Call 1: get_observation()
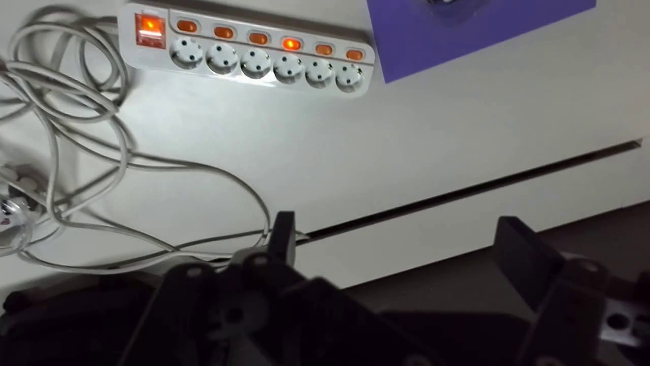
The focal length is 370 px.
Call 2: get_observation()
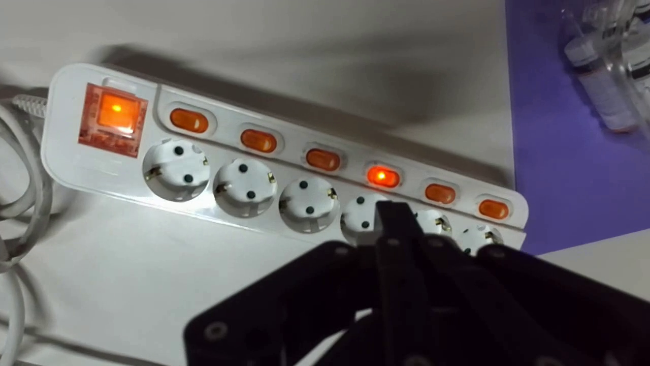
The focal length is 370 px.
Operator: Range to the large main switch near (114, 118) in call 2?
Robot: approx. 0.214 m
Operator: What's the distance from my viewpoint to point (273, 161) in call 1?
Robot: approx. 0.597 m
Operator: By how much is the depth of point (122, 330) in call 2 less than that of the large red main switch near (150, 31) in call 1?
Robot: 0.147 m
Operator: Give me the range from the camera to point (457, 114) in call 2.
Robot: approx. 0.278 m
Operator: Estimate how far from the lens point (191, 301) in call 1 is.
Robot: approx. 0.095 m
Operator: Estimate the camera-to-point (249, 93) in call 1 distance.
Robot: approx. 0.533 m
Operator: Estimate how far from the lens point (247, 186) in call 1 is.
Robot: approx. 0.612 m
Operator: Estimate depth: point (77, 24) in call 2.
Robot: approx. 0.233 m
